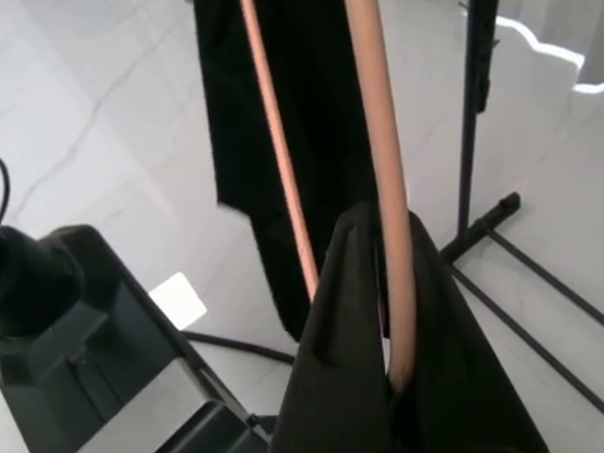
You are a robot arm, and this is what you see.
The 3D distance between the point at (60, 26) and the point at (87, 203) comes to 1.03 meters.
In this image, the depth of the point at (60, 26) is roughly 2.11 meters.
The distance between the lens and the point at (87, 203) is 1.54 meters.
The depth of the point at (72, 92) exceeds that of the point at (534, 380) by 0.86 meters.
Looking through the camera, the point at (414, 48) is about 1.61 meters away.
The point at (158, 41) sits 1.87 meters from the camera.
